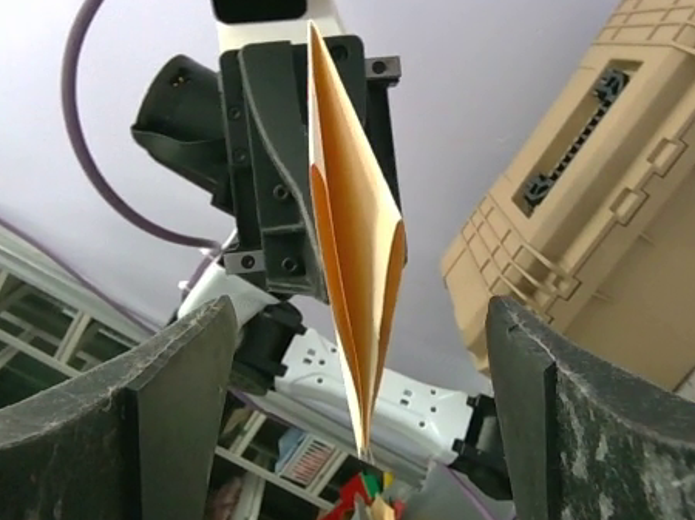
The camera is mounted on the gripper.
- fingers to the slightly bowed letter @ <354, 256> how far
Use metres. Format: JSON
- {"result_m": 0.026}
